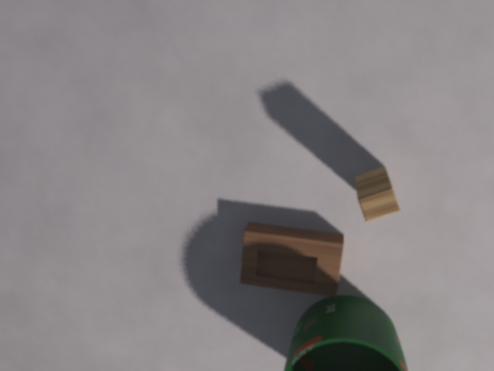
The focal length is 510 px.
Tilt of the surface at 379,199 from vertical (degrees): 90°
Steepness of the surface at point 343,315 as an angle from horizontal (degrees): 87°
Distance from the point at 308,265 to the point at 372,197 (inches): 3.2in
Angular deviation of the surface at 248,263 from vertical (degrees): 90°
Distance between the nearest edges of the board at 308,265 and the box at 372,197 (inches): 1.1in
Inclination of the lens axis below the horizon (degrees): 72°
